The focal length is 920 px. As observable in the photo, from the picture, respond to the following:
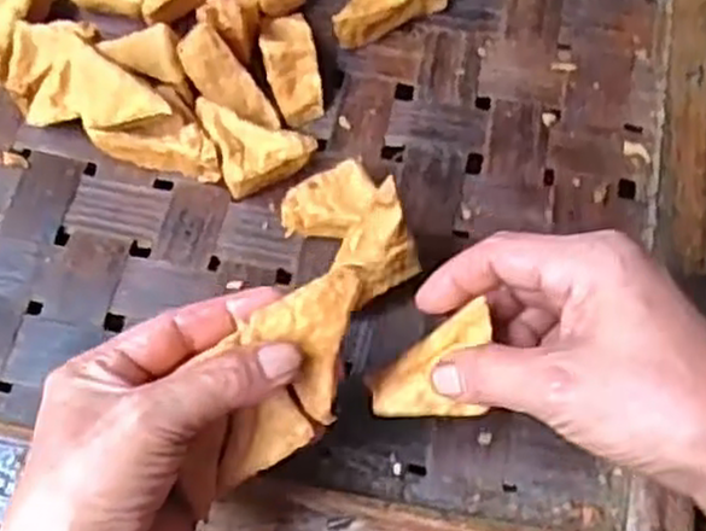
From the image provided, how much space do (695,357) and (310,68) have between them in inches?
11.27

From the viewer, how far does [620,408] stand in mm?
325

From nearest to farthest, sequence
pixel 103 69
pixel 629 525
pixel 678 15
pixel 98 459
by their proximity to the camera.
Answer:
pixel 98 459 < pixel 629 525 < pixel 103 69 < pixel 678 15

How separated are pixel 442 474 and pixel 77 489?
7.44 inches

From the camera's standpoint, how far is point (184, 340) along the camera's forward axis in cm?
39.0

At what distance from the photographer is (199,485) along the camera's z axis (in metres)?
0.378

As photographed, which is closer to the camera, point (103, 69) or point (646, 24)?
point (103, 69)

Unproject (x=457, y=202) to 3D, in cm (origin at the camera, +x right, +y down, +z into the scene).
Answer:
(5.8, -3.5, 50.9)

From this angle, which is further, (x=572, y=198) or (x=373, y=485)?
(x=572, y=198)

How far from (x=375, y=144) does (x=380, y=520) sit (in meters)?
0.211

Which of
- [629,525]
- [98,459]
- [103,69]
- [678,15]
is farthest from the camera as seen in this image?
[678,15]

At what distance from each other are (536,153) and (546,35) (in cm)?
7.9

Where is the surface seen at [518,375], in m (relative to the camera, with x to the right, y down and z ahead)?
(0.063, 0.042, 0.348)

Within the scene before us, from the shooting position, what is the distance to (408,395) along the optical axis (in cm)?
39.8

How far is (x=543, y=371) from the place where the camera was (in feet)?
1.119

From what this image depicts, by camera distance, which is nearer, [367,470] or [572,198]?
[367,470]

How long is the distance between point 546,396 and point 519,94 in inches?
9.58

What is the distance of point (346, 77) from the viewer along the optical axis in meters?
0.547

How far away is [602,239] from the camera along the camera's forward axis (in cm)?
35.2

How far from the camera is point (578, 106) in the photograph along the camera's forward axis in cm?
52.6

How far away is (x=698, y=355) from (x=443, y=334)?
0.380 feet

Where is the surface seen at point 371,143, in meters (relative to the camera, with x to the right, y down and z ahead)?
(0.010, -0.070, 0.525)

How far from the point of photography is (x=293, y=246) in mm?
504
